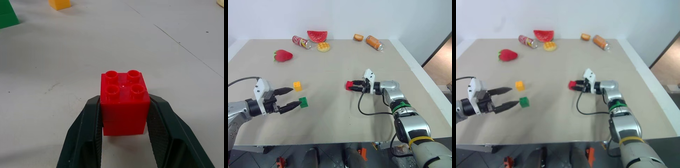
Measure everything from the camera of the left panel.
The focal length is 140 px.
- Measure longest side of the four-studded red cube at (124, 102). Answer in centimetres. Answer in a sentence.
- Based on the photo, the length of the four-studded red cube at (124, 102) is estimated at 4.3 cm.
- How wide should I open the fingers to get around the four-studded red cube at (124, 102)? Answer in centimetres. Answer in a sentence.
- The real width of the four-studded red cube at (124, 102) is roughly 2.7 cm.
